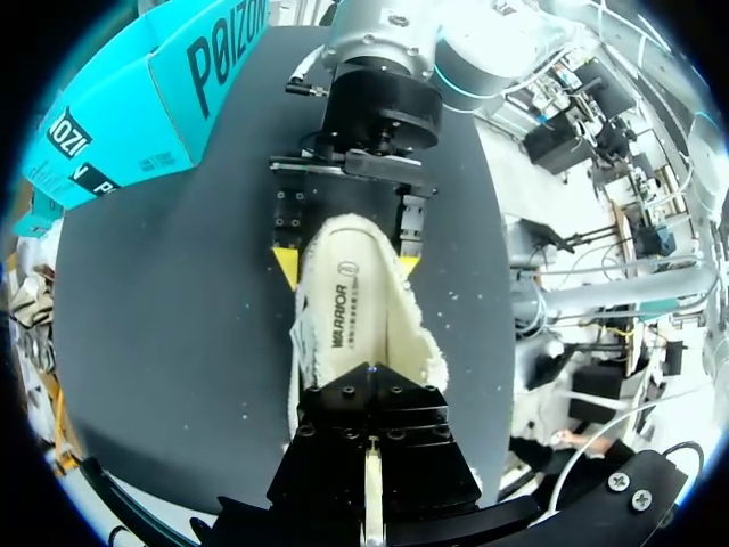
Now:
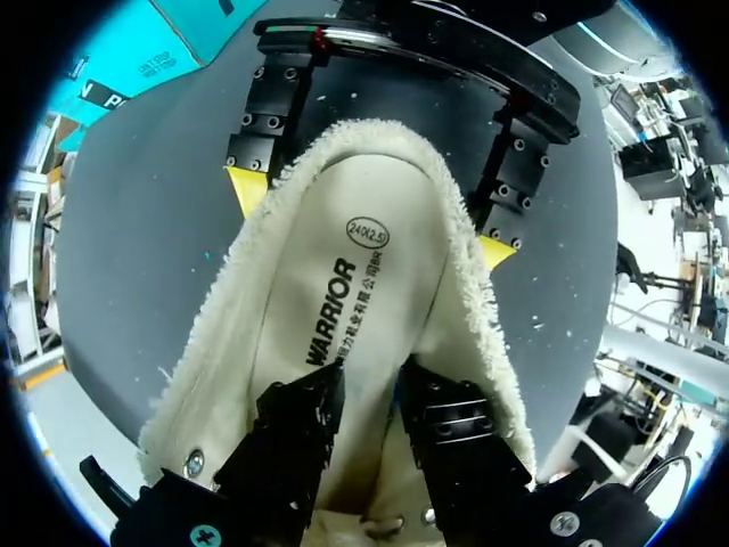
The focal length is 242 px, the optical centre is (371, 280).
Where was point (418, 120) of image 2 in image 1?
[357, 199]
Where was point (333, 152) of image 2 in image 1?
[326, 232]
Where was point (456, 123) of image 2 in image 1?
[375, 195]
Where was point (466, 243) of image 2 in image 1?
[394, 260]
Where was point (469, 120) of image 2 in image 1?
[383, 190]
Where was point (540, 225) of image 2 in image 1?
[437, 239]
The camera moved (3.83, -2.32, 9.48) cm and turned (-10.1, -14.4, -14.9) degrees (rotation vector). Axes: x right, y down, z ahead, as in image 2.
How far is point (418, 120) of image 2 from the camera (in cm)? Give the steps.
Same point in image 1: (357, 199)
Lens distortion: too large to triangulate
Depth by eye ≈ 11.5 cm
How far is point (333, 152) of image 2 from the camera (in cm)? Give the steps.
Same point in image 1: (326, 232)
Lens distortion: too large to triangulate
Depth by eye ≈ 7.8 cm
